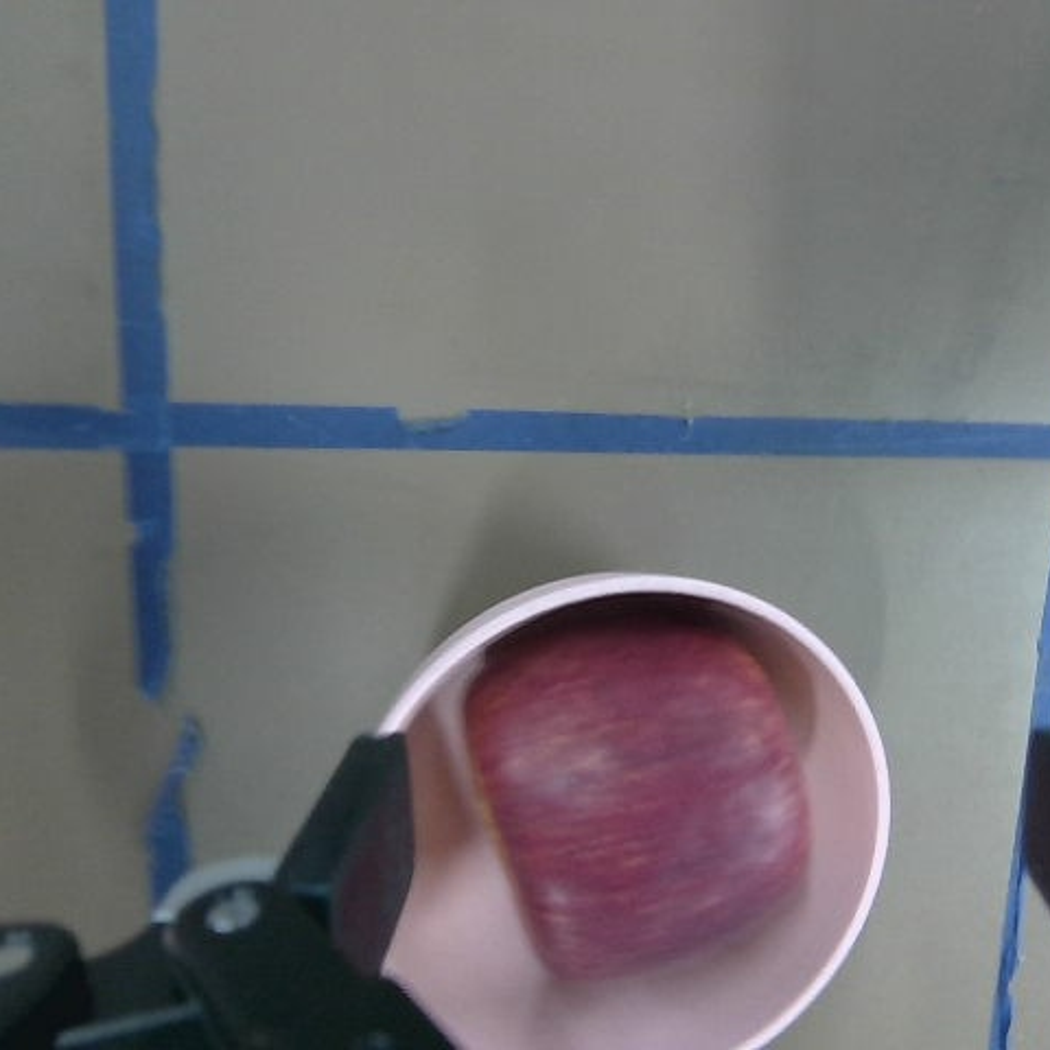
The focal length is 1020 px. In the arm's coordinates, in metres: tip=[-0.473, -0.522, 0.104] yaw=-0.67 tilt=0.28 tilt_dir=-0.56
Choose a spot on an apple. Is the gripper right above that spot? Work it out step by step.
Apple: at (631, 744)
Going straight down, the gripper lands at: (629, 665)
Offset right in the image ~ -0.002 m
Offset up in the image ~ -0.014 m
Image right, in the arm's axes = (cos(yaw), sin(yaw)) = (cos(-0.67), sin(-0.67)) = (0.784, -0.621)
Image up, in the arm's axes = (-sin(yaw), cos(yaw)) = (0.621, 0.784)
Move = offset right * image right + offset up * image up = -0.002 * (0.784, -0.621) + (-0.014) * (0.621, 0.784) = (-0.010, -0.010) m
Target = tip + move = (-0.473, -0.522) + (-0.010, -0.010) = (-0.483, -0.532) m
Distance to move = sqrt((-0.010)**2 + (-0.010)**2) = 0.014 m
Lined up (within 0.02 m)? 0.014 < 0.02, so yes
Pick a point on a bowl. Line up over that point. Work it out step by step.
Bowl: at (464, 961)
Going straight down, the gripper lands at: (629, 665)
Offset right in the image ~ -0.034 m
Offset up in the image ~ -0.089 m
Image right, in the arm's axes = (cos(yaw), sin(yaw)) = (cos(-0.67), sin(-0.67)) = (0.784, -0.621)
Image up, in the arm's axes = (-sin(yaw), cos(yaw)) = (0.621, 0.784)
Move = offset right * image right + offset up * image up = -0.034 * (0.784, -0.621) + (-0.089) * (0.621, 0.784) = (-0.082, -0.049) m
Target = tip + move = (-0.473, -0.522) + (-0.082, -0.049) = (-0.555, -0.571) m
Distance to move = sqrt((-0.082)**2 + (-0.049)**2) = 0.096 m
Already lined up (within 0.02 m)? 0.096 >= 0.02, so no
